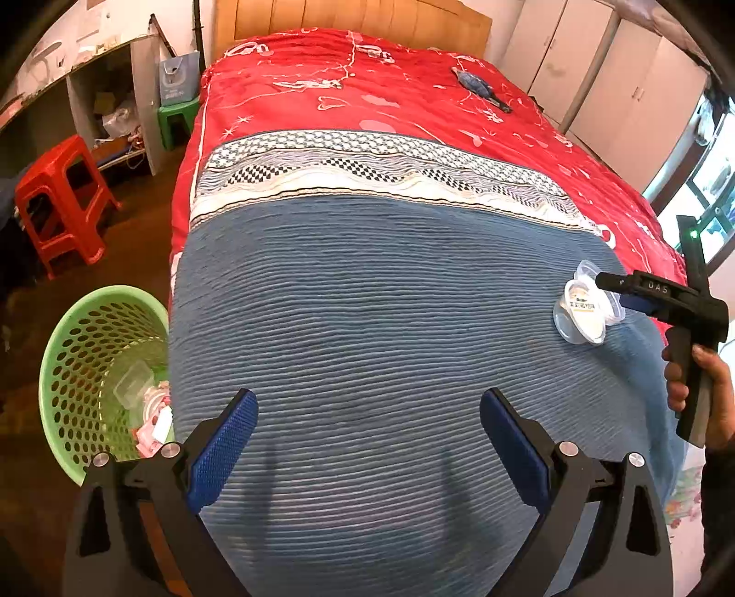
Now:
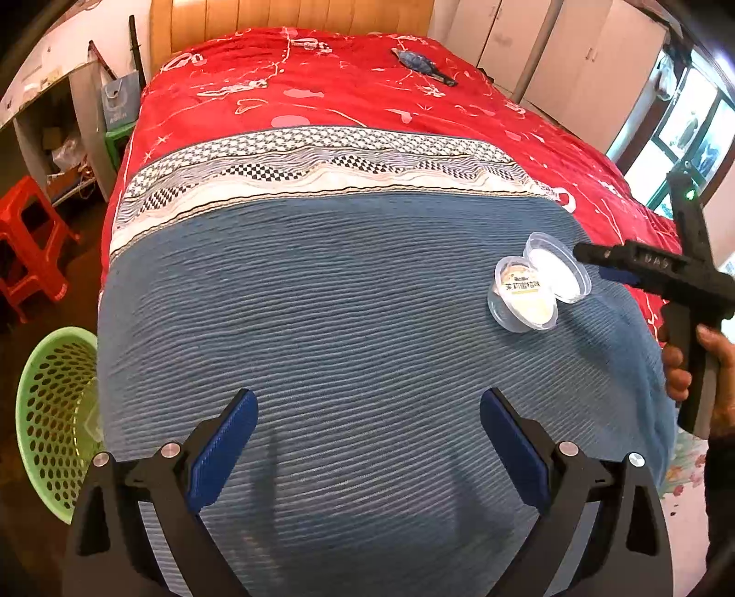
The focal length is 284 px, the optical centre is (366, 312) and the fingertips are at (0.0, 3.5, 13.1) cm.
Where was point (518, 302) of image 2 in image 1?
[579, 318]
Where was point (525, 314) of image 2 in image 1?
[584, 329]
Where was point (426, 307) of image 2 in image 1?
[510, 312]
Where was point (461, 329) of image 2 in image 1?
[535, 334]
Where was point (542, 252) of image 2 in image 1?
[589, 279]
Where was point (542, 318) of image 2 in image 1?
[595, 333]
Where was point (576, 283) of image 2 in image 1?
[611, 308]
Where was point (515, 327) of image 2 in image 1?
[573, 338]
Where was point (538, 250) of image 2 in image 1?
[586, 277]
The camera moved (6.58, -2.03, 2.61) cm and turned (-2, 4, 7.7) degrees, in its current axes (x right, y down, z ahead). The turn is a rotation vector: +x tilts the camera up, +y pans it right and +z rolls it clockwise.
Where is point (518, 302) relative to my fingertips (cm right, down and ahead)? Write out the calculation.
In image 1: (579, 318)
Lens distortion: too large to triangulate
Depth by eye: about 20.0 cm
Right of the camera: about 11.9 cm
Down from the camera: about -0.8 cm
From the fingertips = (right, down, depth) - fingertips = (11.9, -0.8, 20.0) - (0.0, 3.5, 13.1) = (11.9, -4.3, 6.9) cm
Between the fingers? no
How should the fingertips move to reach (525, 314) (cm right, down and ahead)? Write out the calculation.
In image 1: (584, 329)
Lens distortion: too large to triangulate
Depth by eye: about 19.3 cm
Right of the camera: about 12.2 cm
Down from the camera: about 0.2 cm
From the fingertips = (right, down, depth) - fingertips = (12.2, 0.2, 19.3) - (0.0, 3.5, 13.1) = (12.2, -3.3, 6.2) cm
Between the fingers? no
